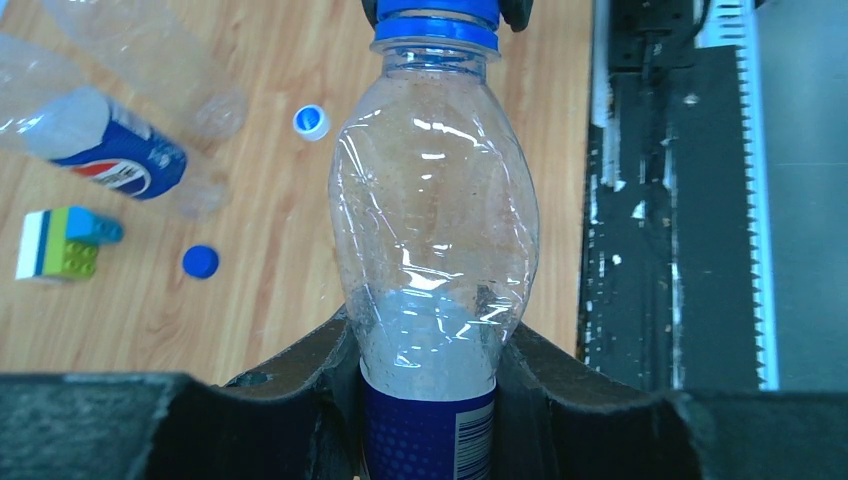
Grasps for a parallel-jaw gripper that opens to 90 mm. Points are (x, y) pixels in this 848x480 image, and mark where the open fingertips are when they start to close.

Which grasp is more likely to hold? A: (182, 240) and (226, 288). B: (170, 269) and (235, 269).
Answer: B

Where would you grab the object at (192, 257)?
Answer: [[176, 268], [232, 257]]

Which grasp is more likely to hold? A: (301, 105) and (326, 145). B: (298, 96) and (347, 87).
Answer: A

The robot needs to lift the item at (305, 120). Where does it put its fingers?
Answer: [[289, 128], [339, 123]]

